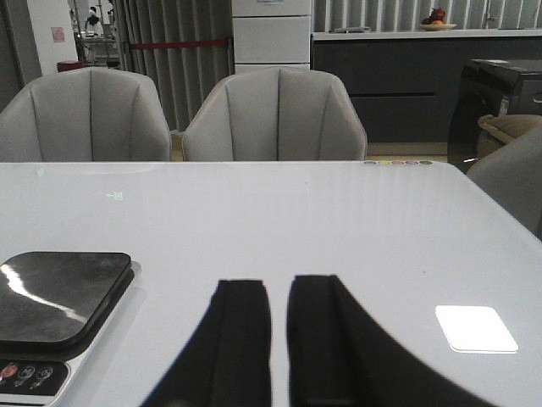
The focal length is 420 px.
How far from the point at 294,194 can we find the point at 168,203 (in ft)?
0.694

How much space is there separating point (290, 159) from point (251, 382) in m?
1.083

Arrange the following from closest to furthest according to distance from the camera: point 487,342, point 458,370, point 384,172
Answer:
1. point 458,370
2. point 487,342
3. point 384,172

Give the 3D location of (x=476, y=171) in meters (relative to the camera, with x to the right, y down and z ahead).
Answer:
(0.371, -0.039, 0.750)

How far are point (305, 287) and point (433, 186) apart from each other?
2.167 ft

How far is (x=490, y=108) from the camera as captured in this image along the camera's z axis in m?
1.697

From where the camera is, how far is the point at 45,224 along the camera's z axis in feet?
2.049

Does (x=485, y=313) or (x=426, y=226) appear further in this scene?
(x=426, y=226)

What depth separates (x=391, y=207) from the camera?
0.651 m

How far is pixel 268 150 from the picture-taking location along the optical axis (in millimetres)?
1165

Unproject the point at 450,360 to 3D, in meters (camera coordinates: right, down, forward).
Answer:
(0.155, 0.142, 0.358)

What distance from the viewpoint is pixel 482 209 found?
0.640 meters

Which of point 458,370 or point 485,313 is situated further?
point 485,313

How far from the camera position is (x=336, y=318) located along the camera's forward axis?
0.350 feet

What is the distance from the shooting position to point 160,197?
0.714 m

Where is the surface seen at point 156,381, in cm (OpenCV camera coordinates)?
(-9.1, 15.2, 34.2)

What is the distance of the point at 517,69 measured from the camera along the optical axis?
5.157 ft

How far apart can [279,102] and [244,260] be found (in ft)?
2.383

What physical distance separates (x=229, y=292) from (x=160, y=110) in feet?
3.495

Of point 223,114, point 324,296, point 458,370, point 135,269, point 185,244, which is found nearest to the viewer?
point 324,296

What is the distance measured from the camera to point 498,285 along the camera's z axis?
1.500ft

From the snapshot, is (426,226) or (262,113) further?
(262,113)

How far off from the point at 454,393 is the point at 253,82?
113.4 centimetres
